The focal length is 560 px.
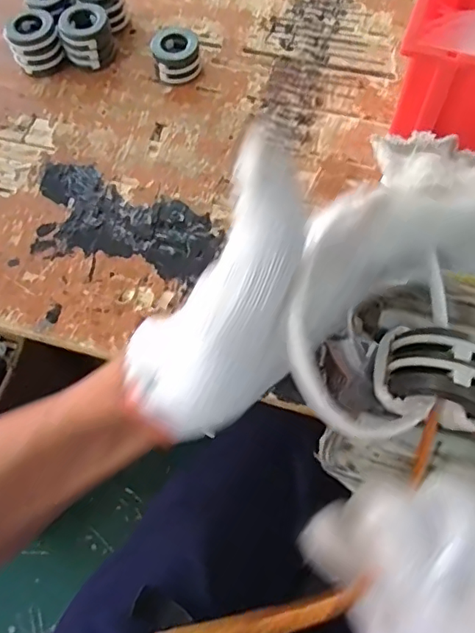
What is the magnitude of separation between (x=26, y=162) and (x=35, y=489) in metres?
0.346

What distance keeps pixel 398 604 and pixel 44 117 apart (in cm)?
50.4

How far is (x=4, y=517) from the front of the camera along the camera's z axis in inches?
10.32

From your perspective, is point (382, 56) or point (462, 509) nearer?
point (462, 509)

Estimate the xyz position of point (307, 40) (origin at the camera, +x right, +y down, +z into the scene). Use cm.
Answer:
(7.3, -28.6, 56.5)

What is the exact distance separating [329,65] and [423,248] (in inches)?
14.73

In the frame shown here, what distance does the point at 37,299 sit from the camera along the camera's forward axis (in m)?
0.450

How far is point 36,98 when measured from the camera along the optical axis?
0.538 meters

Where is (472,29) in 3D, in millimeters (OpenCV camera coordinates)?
(203, -249, 474)

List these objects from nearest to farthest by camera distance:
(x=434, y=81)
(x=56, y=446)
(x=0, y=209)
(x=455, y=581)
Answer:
1. (x=455, y=581)
2. (x=56, y=446)
3. (x=434, y=81)
4. (x=0, y=209)

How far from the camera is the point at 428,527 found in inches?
8.11

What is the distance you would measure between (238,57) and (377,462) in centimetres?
44.4

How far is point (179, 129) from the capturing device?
0.514 metres

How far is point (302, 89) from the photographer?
53.5cm

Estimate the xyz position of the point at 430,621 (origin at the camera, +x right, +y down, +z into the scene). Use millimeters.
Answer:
(63, 100, 187)

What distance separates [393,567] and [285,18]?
0.553 m

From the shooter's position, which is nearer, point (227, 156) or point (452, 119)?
point (452, 119)

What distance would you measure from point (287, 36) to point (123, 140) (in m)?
0.210

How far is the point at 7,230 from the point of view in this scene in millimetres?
476

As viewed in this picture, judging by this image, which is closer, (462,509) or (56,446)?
(462,509)

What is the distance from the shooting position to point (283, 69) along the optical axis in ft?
1.794

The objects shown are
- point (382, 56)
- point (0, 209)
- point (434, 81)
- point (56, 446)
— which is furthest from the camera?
point (382, 56)

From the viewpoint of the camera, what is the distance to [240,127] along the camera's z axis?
51.6 cm
